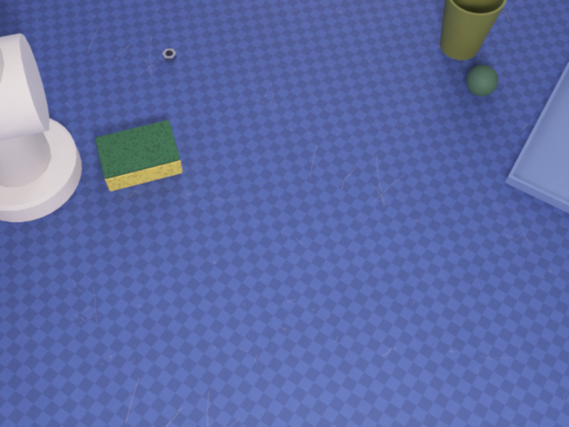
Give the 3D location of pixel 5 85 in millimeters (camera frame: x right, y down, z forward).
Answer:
(-266, -122, 692)

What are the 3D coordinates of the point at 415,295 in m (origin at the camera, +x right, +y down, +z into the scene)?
(0.145, 0.091, 0.805)

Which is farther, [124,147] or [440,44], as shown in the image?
[440,44]

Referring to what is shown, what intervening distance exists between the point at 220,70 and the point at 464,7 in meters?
0.332

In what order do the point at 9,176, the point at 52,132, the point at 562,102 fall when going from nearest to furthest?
the point at 9,176
the point at 52,132
the point at 562,102

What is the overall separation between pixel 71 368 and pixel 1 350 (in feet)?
0.261

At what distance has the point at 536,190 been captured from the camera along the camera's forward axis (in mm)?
856

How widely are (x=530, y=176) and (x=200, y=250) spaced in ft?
1.335

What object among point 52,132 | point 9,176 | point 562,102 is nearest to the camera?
point 9,176

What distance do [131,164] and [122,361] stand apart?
0.227 meters

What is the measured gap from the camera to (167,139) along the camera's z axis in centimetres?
86.0

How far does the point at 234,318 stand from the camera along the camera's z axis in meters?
0.790

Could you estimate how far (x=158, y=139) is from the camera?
2.819ft

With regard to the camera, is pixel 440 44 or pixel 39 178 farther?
pixel 440 44

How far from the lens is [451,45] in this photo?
0.947 metres

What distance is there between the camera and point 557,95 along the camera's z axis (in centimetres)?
93.7

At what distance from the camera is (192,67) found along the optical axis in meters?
0.956

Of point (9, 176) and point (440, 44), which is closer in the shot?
point (9, 176)

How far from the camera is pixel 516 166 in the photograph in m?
0.872

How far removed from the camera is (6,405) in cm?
74.2

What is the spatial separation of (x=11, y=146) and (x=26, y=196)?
0.245ft

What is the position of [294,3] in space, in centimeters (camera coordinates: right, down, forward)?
(1.3, -29.2, 101.2)

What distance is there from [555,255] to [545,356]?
12.4cm
